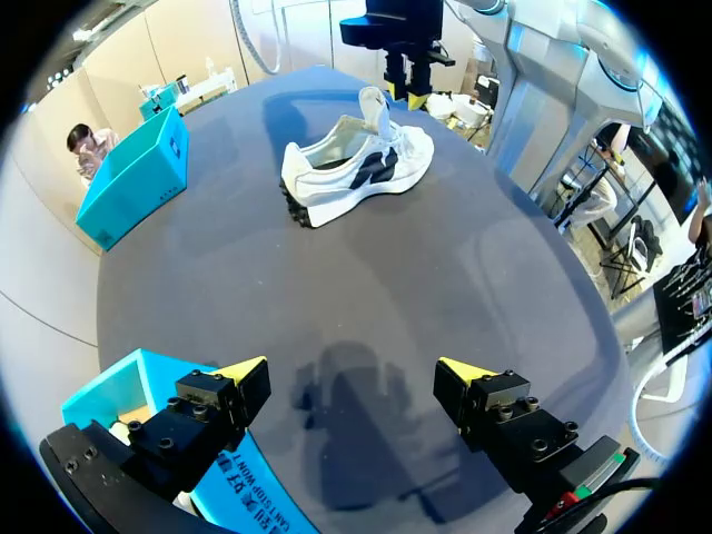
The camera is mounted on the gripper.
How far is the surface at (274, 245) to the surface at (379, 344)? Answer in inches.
8.1
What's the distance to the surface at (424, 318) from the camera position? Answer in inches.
11.2
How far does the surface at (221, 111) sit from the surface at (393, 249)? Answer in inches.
32.0
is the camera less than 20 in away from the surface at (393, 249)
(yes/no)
yes
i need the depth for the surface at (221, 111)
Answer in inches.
23.7
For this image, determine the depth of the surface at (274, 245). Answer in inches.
13.2
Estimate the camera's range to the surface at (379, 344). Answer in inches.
10.7
